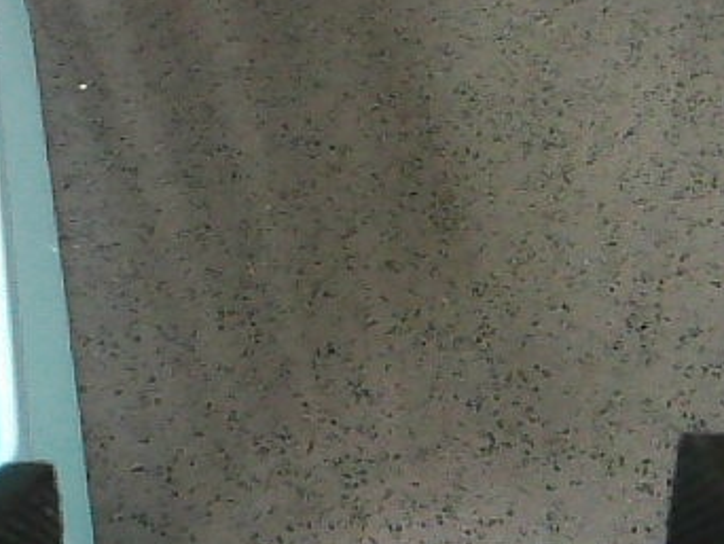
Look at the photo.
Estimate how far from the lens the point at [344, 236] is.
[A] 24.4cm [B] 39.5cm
B
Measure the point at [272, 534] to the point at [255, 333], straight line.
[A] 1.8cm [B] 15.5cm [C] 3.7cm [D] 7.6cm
D
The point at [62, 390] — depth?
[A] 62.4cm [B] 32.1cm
B
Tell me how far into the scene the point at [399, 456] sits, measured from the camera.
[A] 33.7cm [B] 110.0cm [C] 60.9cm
A
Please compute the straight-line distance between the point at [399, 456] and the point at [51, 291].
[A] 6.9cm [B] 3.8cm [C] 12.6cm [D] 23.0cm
C
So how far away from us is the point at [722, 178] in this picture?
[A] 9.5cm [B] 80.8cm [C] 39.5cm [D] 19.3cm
C
